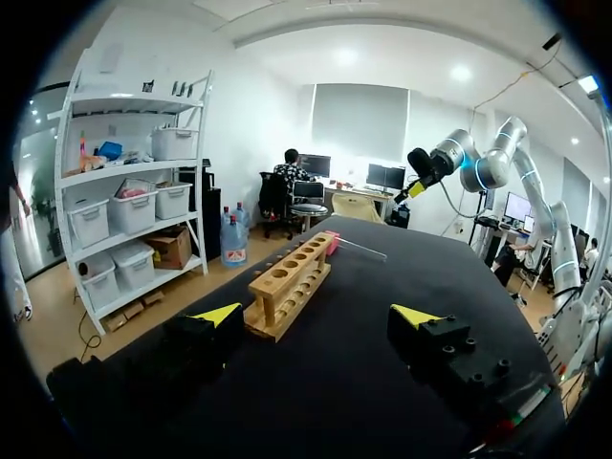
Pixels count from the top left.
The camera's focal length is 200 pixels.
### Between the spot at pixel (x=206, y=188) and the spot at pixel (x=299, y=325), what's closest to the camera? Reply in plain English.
The spot at pixel (x=299, y=325), it seems.

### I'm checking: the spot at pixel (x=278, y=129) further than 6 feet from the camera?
Yep

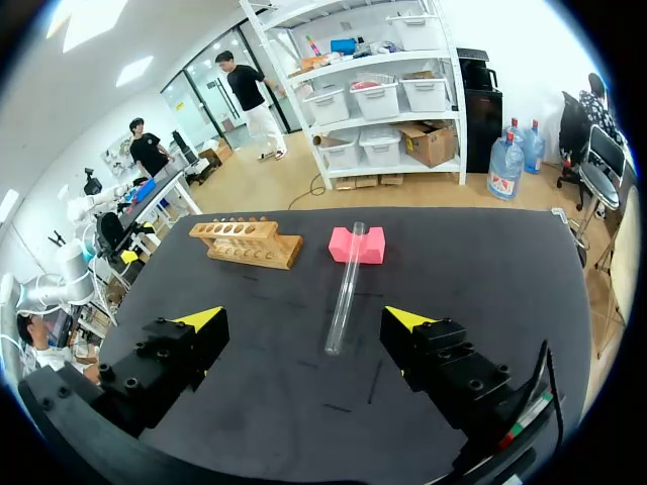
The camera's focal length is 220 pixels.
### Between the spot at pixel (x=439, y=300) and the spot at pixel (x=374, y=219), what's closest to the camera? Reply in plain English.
The spot at pixel (x=439, y=300), it seems.

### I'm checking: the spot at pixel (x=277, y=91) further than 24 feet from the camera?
Nope

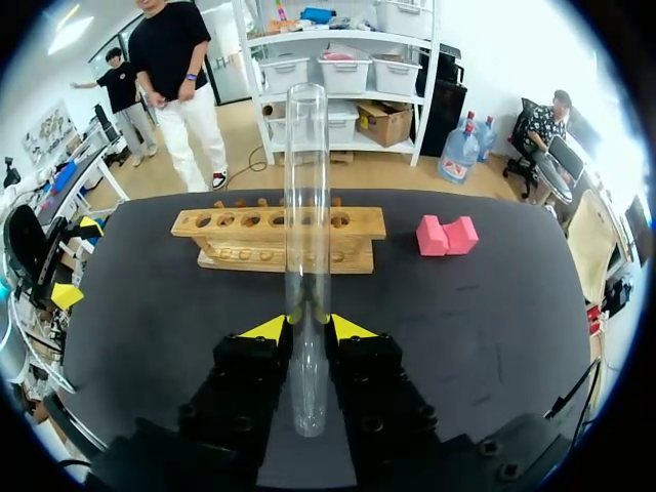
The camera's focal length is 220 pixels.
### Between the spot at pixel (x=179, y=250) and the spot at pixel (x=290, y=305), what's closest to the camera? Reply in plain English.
The spot at pixel (x=290, y=305), it seems.

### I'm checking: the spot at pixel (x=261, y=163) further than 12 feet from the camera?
Nope

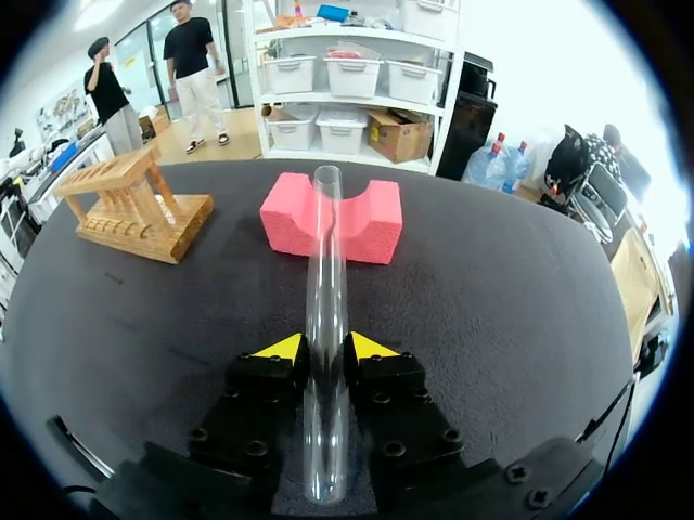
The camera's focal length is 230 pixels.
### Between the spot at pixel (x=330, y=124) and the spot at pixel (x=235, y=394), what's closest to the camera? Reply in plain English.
The spot at pixel (x=235, y=394), it seems.

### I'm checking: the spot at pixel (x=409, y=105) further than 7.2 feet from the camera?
Nope

